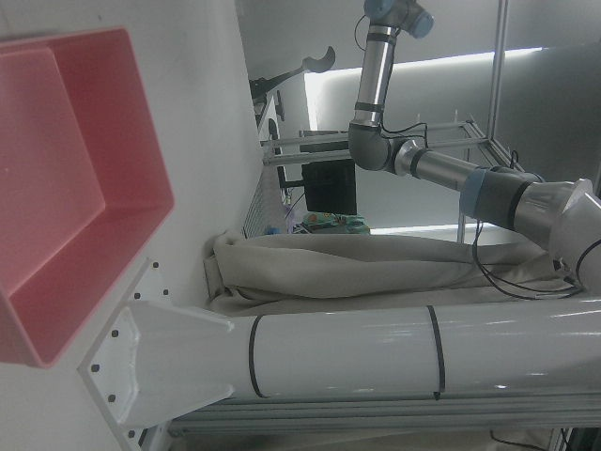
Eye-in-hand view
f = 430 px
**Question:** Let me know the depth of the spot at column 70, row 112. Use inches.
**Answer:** 21.9 inches

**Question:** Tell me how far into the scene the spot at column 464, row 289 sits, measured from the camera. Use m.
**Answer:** 1.017 metres

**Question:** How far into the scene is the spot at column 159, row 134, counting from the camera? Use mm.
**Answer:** 826 millimetres

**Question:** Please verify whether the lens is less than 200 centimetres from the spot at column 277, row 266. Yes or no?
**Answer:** yes

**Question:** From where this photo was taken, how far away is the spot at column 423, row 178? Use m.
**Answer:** 1.261 metres

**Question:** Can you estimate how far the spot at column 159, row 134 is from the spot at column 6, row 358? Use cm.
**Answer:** 55.6 centimetres

